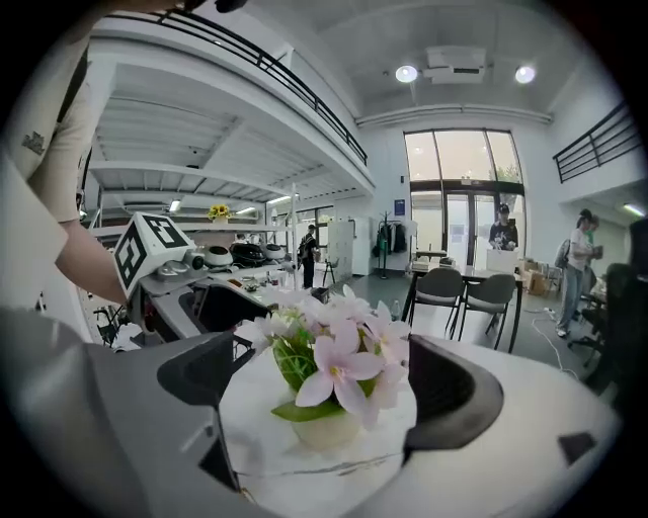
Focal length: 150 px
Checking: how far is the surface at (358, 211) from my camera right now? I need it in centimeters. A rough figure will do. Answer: 454 cm
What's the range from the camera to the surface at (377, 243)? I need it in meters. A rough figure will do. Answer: 4.28 m
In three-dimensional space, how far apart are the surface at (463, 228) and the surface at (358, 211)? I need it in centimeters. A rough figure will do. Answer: 304 cm
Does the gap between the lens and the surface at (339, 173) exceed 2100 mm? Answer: yes
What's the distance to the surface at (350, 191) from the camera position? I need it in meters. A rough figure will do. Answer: 4.54 m
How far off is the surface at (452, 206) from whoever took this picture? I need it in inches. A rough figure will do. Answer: 131 in
